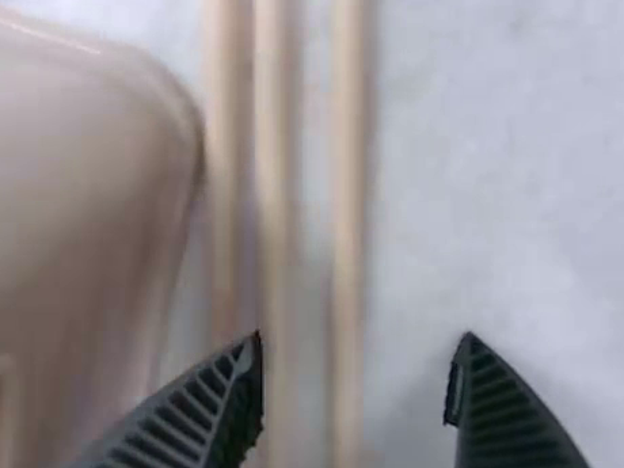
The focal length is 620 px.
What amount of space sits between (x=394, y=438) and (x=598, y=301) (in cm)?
5.1

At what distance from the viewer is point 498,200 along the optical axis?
0.114 meters

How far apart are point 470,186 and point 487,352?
32mm

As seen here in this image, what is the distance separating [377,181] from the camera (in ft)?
0.377

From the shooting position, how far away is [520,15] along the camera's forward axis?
102mm

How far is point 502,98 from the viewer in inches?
4.23

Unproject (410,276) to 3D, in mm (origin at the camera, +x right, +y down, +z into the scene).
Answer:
(19, 8, 122)

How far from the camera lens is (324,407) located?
13.6 cm

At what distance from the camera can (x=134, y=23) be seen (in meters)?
0.111

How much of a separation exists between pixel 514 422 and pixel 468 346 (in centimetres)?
2.2

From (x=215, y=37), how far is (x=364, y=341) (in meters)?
0.066

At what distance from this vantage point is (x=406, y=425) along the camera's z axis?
5.32 inches

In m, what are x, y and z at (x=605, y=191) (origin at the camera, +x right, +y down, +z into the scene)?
(0.052, -0.007, 0.112)

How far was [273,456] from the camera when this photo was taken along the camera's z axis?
14.2 centimetres

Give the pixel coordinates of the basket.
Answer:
[15, 190]
